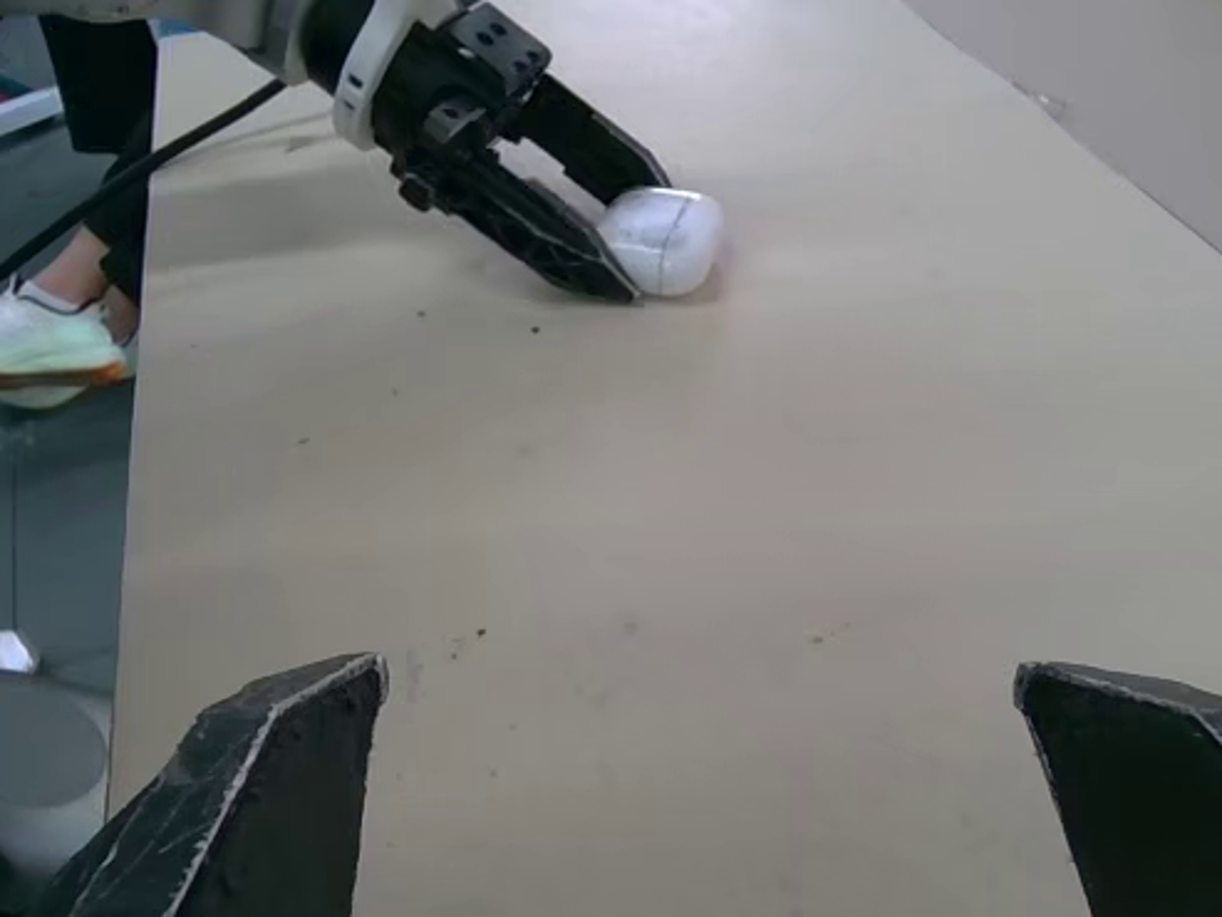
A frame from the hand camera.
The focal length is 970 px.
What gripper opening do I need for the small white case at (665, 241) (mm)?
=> 41 mm
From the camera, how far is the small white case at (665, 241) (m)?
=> 0.326 m
